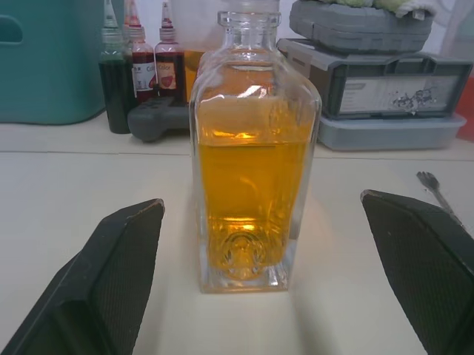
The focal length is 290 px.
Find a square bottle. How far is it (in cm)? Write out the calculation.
Location: (252, 170)
Edge pixels: (192, 148), (315, 144)
Size in pixels = √((315 − 192)² + (148 − 144)²) = 123 px
Actual size ≈ 5.3 cm
Depth = focal length × actual size / size in pixels = 290 × 5.3 / 123 = 12.5 cm
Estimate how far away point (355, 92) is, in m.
0.31
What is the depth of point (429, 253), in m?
0.07
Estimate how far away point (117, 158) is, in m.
0.30
